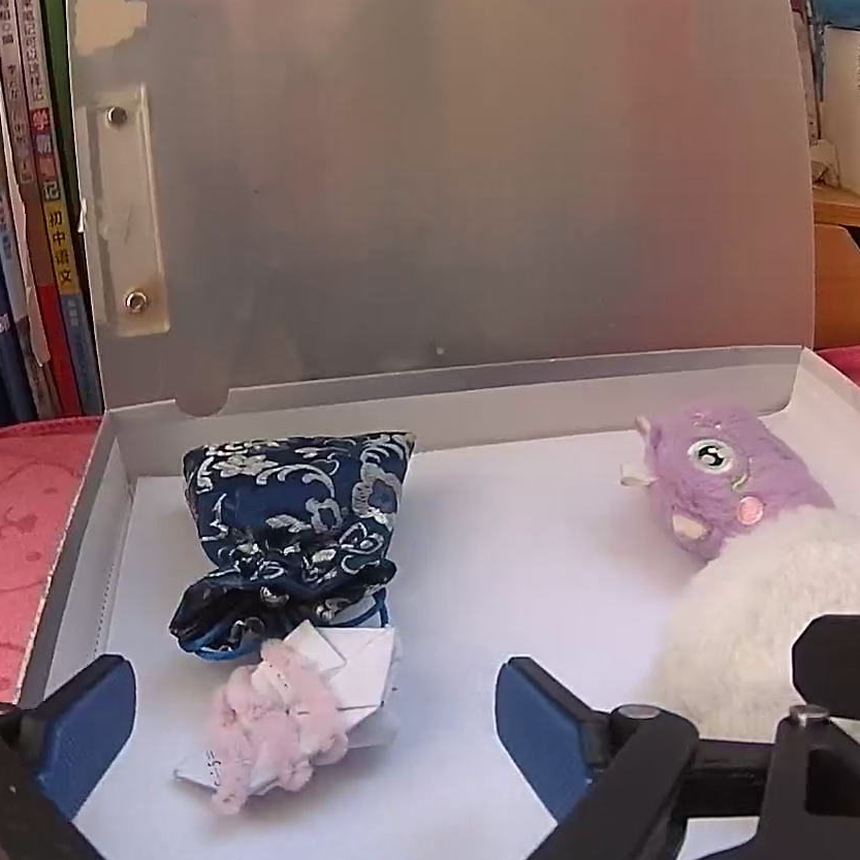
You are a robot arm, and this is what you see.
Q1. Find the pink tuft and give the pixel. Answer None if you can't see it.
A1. column 274, row 730

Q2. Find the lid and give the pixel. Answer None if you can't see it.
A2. column 442, row 151

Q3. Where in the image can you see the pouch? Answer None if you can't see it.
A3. column 295, row 513

